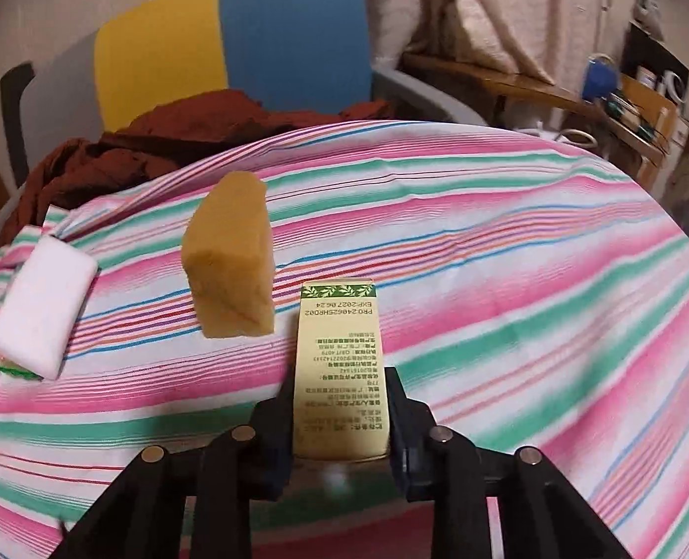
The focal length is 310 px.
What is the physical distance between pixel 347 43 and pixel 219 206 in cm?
76.9

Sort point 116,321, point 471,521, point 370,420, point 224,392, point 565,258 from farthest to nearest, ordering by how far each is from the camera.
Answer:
point 565,258
point 116,321
point 224,392
point 370,420
point 471,521

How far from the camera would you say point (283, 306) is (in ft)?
0.52

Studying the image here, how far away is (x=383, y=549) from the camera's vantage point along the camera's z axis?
0.253 ft

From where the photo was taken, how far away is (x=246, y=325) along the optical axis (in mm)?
137

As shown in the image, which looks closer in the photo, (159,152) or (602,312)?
(602,312)

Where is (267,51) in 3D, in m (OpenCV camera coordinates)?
(-0.188, -0.576, 0.589)

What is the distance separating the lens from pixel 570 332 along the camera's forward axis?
13.6 cm

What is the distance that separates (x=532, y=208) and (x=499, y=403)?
0.17 m

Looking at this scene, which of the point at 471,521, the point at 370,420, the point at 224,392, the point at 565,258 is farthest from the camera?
the point at 565,258

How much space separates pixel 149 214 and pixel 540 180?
1.195ft

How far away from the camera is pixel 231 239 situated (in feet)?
0.36

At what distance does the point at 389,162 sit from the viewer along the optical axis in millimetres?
255

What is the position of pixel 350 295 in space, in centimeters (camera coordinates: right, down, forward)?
(0.2, 0.6, 12.0)

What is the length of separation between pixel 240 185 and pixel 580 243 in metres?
0.24

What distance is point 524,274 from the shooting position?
16.5cm

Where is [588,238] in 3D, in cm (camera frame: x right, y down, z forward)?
(20.0, -3.6, 19.0)

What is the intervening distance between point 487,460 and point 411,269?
119 mm

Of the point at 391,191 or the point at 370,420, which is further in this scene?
the point at 391,191

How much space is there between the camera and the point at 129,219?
0.22m

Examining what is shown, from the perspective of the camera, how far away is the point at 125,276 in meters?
0.18

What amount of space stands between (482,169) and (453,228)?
0.11m

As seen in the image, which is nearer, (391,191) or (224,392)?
(224,392)
